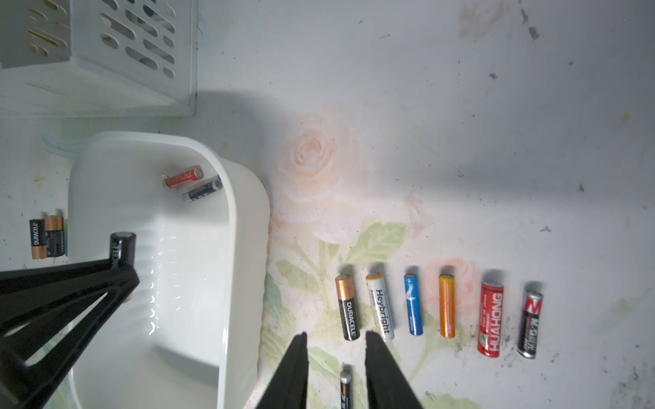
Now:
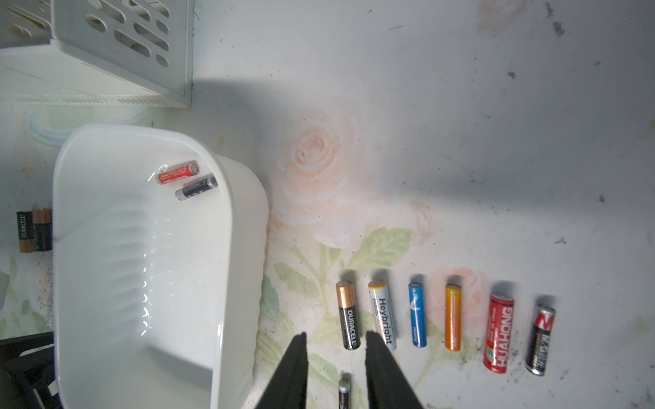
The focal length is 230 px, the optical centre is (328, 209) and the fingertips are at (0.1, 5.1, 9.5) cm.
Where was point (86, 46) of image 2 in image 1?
[100, 61]
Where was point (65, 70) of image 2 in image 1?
[81, 84]
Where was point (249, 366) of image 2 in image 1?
[254, 361]
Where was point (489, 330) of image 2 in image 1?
[481, 316]
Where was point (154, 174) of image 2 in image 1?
[161, 179]
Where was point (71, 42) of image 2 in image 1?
[87, 58]
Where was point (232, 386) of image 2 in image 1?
[237, 381]
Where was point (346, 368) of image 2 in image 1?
[346, 360]
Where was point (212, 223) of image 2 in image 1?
[217, 224]
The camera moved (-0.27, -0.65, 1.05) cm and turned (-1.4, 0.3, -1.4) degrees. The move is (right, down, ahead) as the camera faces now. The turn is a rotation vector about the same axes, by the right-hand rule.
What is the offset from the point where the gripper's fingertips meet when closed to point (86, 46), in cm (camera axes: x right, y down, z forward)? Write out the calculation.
Same point in image 1: (100, 61)
Lens distortion: small
Without the rotation = (100, 61) rotated by (1.4, -0.3, 1.4) degrees = (98, 46)
Disparity in x = 98 - 86 = 12 px
Pixels from centre = 98 - 328 = -230 px
Depth = (focal length * move right - pixels from centre * move ahead) / disparity = (230 * (-0.27) - (-230) * 1.05) / 12 = (-62.1 - (-241.5)) / 12 = 179.4 / 12 = 15.0 cm
Right of the camera: about -15.9 cm
Down from the camera: about -10.0 cm
Offset = (right, down, depth) - fingertips = (-15.9, -10.0, 15.0) - (0.1, 5.1, 9.5) = (-16.0, -15.1, 5.5) cm
Between the fingers? no
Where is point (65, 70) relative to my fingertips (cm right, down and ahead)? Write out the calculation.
Same point in image 1: (81, 84)
Lens distortion: small
Without the rotation = (81, 84) rotated by (1.4, -0.3, 1.4) degrees = (78, 70)
Disparity in x = 78 - 65 = 13 px
Pixels from centre = 78 - 328 = -250 px
Depth = (focal length * move right - pixels from centre * move ahead) / disparity = (230 * (-0.27) - (-250) * 1.05) / 13 = (-62.1 - (-262.5)) / 13 = 200.4 / 13 = 15.4 cm
Right of the camera: about -17.7 cm
Down from the camera: about -8.8 cm
Offset = (right, down, depth) - fingertips = (-17.7, -8.8, 15.4) - (0.1, 5.1, 9.5) = (-17.8, -13.9, 5.9) cm
Between the fingers? no
